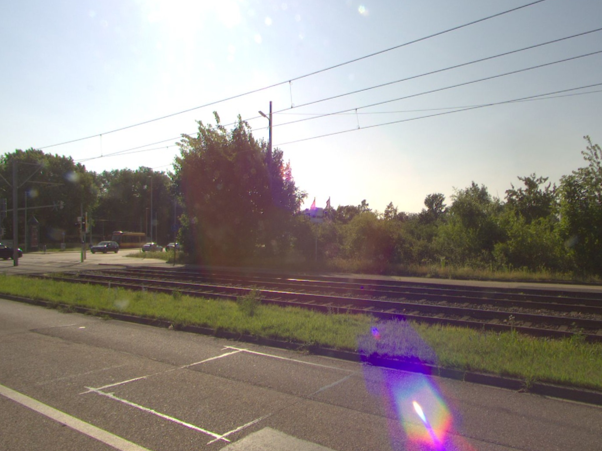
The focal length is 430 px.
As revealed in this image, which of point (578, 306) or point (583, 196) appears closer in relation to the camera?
point (578, 306)

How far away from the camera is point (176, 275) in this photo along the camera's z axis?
23.0 metres

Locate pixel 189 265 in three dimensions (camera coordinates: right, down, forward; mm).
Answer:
(-7466, 2653, 29515)

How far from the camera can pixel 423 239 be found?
25.6m

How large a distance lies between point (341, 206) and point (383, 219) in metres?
22.4

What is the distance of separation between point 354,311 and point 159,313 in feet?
13.9

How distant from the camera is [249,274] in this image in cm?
2132

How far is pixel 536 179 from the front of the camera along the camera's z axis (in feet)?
119

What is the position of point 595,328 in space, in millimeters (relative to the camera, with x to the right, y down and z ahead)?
(5800, 1952, 7920)

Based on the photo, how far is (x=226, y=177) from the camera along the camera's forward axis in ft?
99.1

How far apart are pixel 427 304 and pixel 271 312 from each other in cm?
465

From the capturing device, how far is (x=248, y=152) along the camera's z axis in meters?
30.0

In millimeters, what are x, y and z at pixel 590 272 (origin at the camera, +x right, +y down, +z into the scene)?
(12403, 1917, 17293)

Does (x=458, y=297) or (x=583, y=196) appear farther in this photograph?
(x=583, y=196)

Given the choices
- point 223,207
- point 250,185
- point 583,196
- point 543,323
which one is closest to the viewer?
point 543,323

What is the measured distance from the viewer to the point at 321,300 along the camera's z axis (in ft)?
40.9

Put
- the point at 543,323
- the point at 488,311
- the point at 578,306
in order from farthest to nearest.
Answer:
the point at 578,306
the point at 488,311
the point at 543,323

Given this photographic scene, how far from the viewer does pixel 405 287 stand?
14.5 meters

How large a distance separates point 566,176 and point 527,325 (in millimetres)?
12323

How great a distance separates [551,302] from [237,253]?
79.2 feet

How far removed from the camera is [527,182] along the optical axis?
119 feet

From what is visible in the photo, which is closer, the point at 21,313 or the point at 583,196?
the point at 21,313

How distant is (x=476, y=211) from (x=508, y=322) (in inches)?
676
